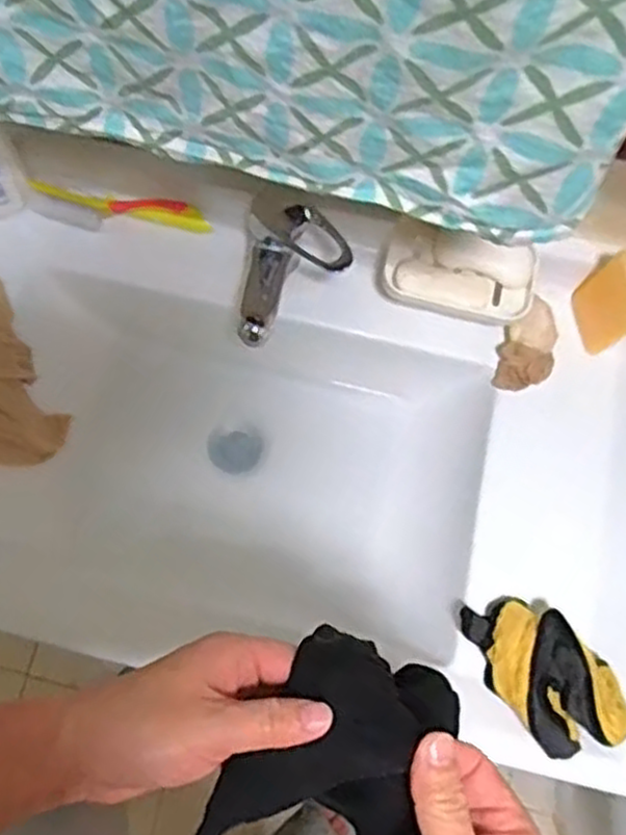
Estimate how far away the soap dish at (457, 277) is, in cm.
70.4
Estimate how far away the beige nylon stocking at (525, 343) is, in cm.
72.3
